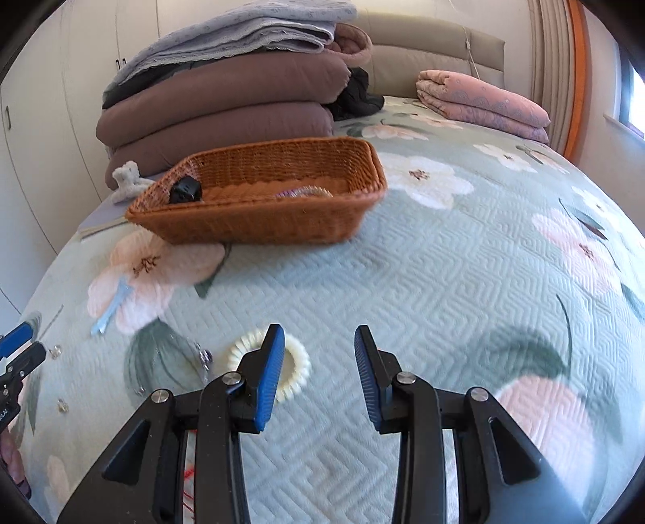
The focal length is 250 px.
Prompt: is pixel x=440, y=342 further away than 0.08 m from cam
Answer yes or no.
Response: yes

